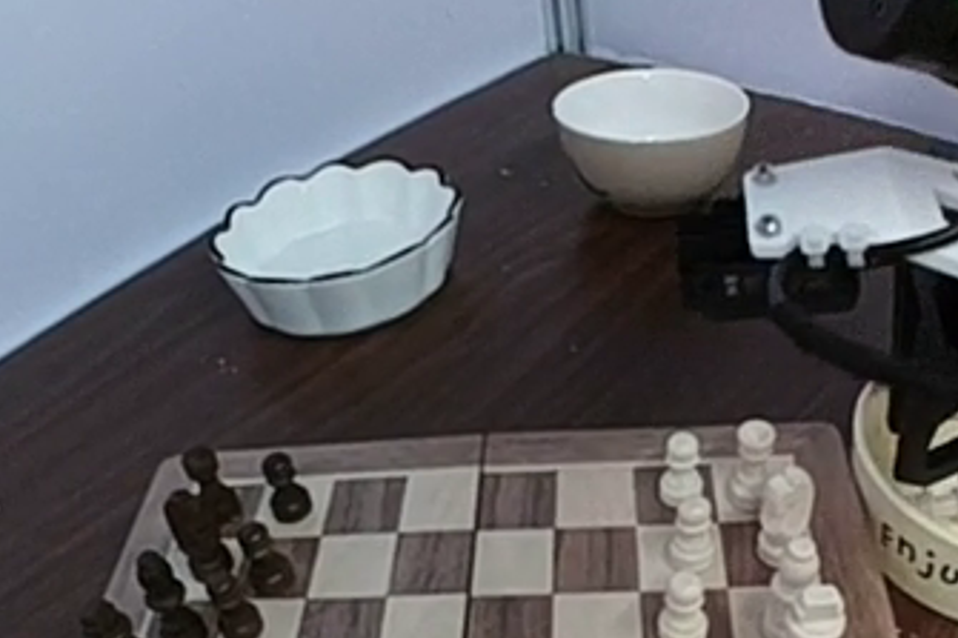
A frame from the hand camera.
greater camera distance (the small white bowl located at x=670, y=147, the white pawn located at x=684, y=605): The small white bowl
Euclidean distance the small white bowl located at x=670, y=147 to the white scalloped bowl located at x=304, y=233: 226 mm
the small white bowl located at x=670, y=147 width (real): 103 mm
